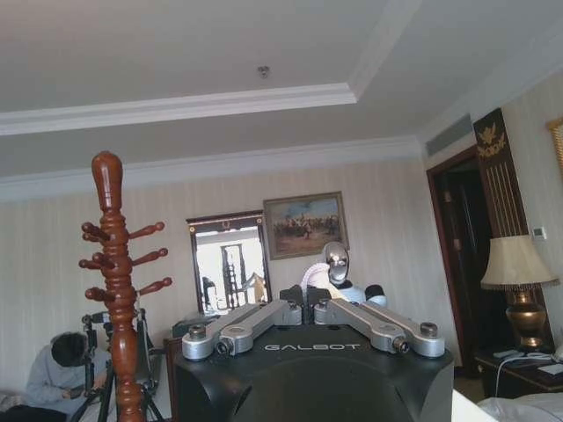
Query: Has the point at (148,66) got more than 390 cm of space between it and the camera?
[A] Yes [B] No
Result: [B]
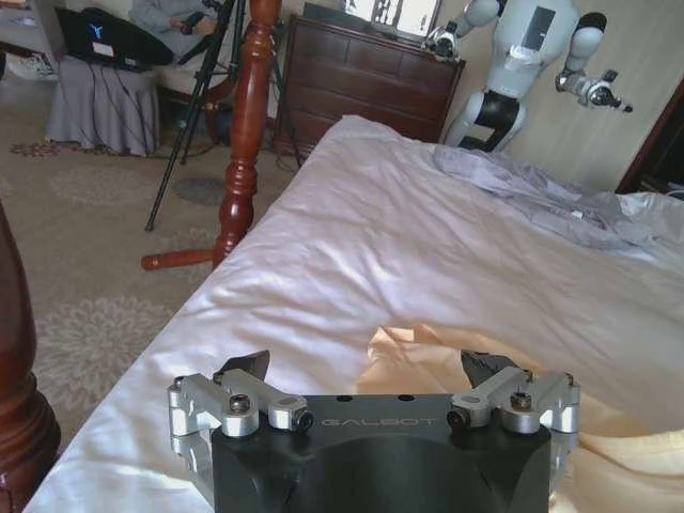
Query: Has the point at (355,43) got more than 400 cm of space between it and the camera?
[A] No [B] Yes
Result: [A]
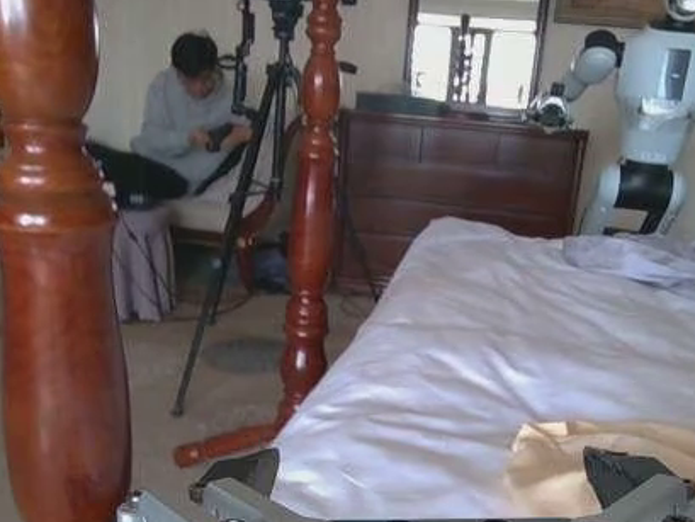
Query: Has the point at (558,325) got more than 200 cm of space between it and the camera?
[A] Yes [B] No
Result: [B]
